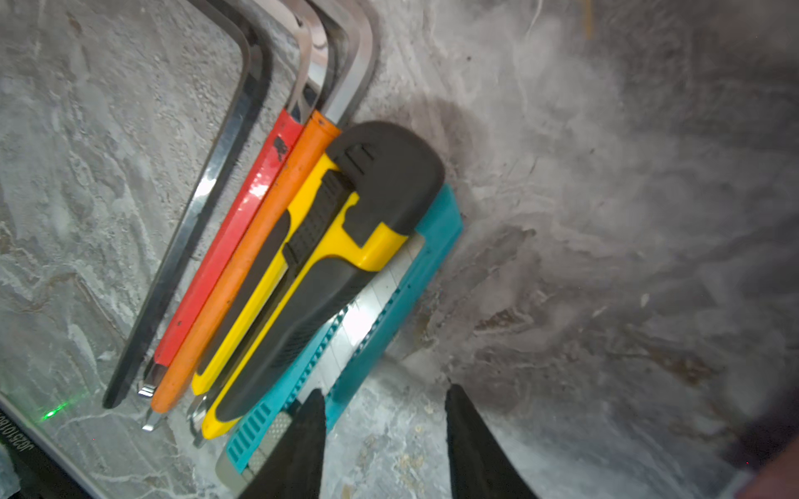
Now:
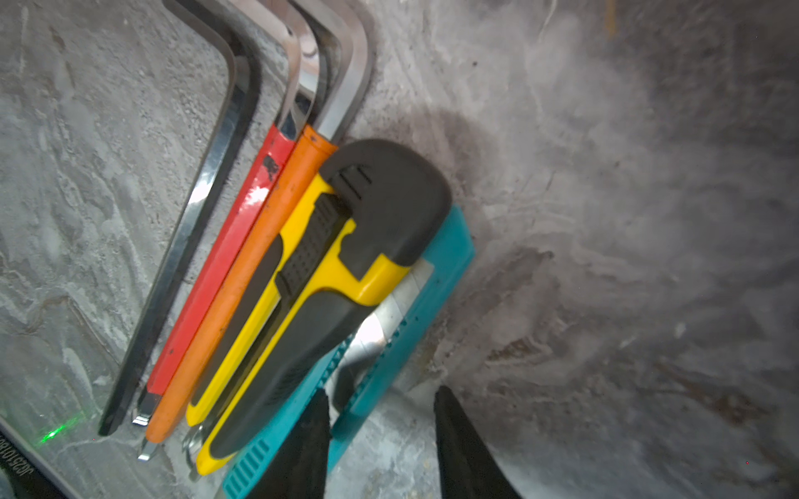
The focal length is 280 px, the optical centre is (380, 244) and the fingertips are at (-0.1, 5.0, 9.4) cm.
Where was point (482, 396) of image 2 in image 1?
[470, 363]
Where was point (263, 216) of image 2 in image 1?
[272, 193]
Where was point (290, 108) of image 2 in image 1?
[299, 95]
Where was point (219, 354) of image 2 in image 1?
[225, 326]
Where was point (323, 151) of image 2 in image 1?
[329, 134]
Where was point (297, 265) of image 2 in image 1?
[304, 235]
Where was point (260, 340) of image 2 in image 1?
[266, 309]
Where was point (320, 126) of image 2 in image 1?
[327, 111]
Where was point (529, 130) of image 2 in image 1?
[515, 119]
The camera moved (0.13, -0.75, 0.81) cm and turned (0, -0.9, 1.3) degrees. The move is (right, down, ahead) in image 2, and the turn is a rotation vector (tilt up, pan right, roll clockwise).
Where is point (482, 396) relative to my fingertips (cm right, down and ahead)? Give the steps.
In image 1: (470, 363)
Lens distortion: small
Corrected for the turn = (470, 363) rotated by (0, 0.9, -1.3) degrees = (478, 361)
Disparity in y = 361 - 396 = -35 px
Pixels from centre = 361 - 244 = 117 px
Depth = (focal length * move down - pixels from centre * move ahead) / disparity = (280 * (-0.75) - 117 * 0.81) / (-35) = (-210 - 94.77) / (-35) = -304.77 / (-35) = 8.7 cm
Right of the camera: about 3.2 cm
Down from the camera: about 4.4 cm
Offset = (right, down, depth) - fingertips = (3.2, 4.4, 8.7) - (-0.1, 5.0, 9.4) = (3.3, -0.6, -0.7) cm
Between the fingers? maybe
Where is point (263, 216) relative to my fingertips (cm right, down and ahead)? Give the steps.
In image 1: (272, 193)
Lens distortion: small, but non-square pixels can throw off triangulation
Depth by eye: about 9.6 cm
Right of the camera = (x - centre x) * depth / focal length = (263 - 380) * 9.6 / 280 = -4.0 cm
Down from the camera = (y - centre y) * depth / focal length = (216 - 244) * 9.6 / 280 = -1.0 cm
Offset = (right, down, depth) - fingertips = (-4.0, -1.0, 9.6) - (-0.1, 5.0, 9.4) = (-3.9, -6.0, 0.2) cm
Between the fingers? no
